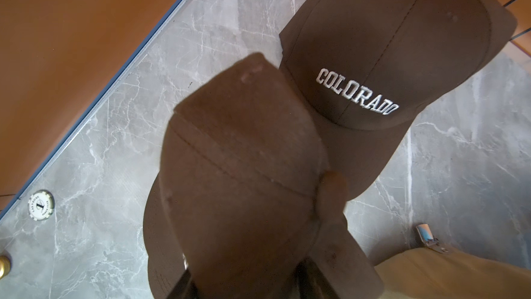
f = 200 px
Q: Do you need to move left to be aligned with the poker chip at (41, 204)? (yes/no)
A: yes
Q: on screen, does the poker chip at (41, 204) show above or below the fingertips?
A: above
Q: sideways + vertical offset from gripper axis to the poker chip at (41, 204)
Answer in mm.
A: left 303 and down 106
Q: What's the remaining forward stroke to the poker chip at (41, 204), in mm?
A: 162
